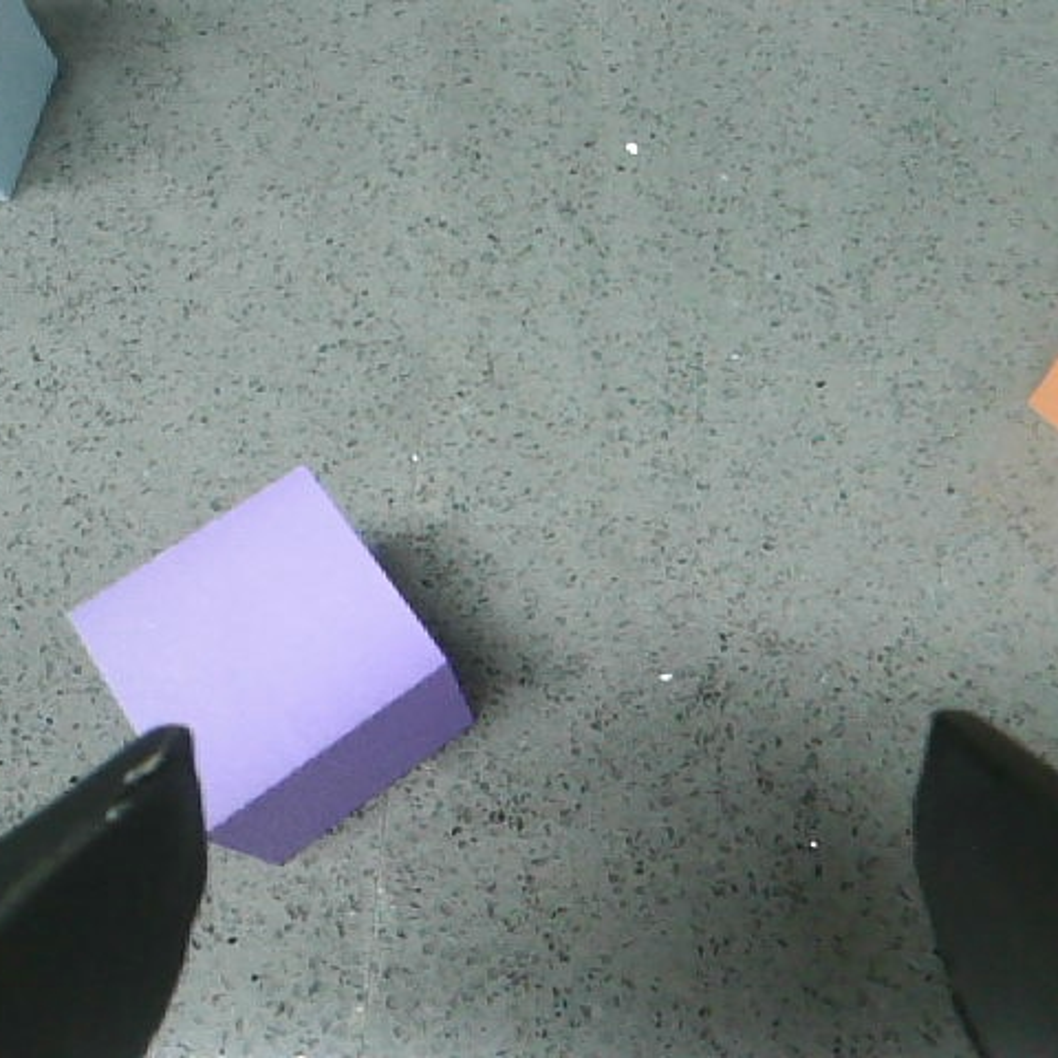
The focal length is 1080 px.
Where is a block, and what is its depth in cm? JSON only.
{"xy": [265, 638], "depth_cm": 23.6}
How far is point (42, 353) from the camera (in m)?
0.334
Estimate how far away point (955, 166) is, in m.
0.356
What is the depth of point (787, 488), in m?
0.312
